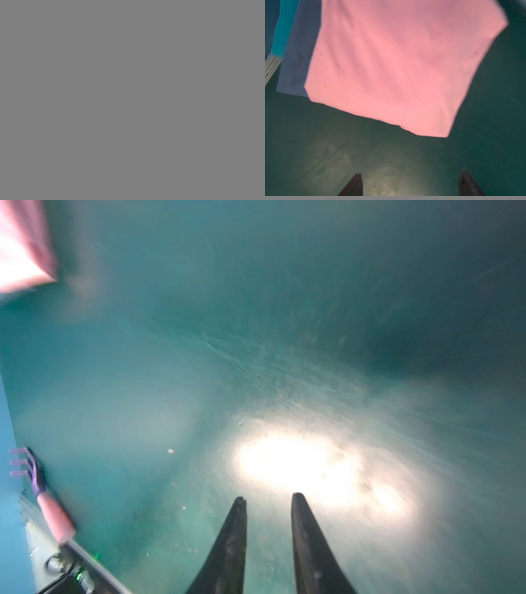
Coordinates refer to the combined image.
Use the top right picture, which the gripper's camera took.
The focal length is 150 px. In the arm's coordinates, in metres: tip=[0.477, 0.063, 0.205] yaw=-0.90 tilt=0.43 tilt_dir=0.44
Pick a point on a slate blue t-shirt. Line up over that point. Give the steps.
Slate blue t-shirt: at (298, 38)
Where the gripper would land: (400, 113)
Offset right in the picture ≈ -0.132 m
Offset up in the picture ≈ 0.096 m
Picture right, in the arm's axes = (cos(yaw), sin(yaw)) = (cos(-0.90), sin(-0.90)) = (0.622, -0.783)
Picture up, in the arm's axes = (-sin(yaw), cos(yaw)) = (0.783, 0.622)
Move = offset right × picture right + offset up × picture up = -0.132 × (0.622, -0.783) + 0.096 × (0.783, 0.622) = (-0.007, 0.163) m
Goal = tip + move = (0.477, 0.063) + (-0.007, 0.163) = (0.470, 0.226) m
Distance to move = √((-0.007)² + 0.163²) = 0.163 m
Lined up before the move (within 0.02 m)? 0.163 ≥ 0.02, so no
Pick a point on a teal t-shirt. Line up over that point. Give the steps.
Teal t-shirt: at (285, 9)
Where the gripper would land: (400, 113)
Offset right in the picture ≈ -0.164 m
Offset up in the picture ≈ 0.138 m
Picture right, in the arm's axes = (cos(yaw), sin(yaw)) = (cos(-0.90), sin(-0.90)) = (0.622, -0.783)
Picture up, in the arm's axes = (-sin(yaw), cos(yaw)) = (0.783, 0.622)
Move = offset right × picture right + offset up × picture up = -0.164 × (0.622, -0.783) + 0.138 × (0.783, 0.622) = (0.006, 0.214) m
Goal = tip + move = (0.477, 0.063) + (0.006, 0.214) = (0.483, 0.277) m
Distance to move = √(0.006² + 0.214²) = 0.214 m
Lined up before the move (within 0.02 m)? 0.214 ≥ 0.02, so no
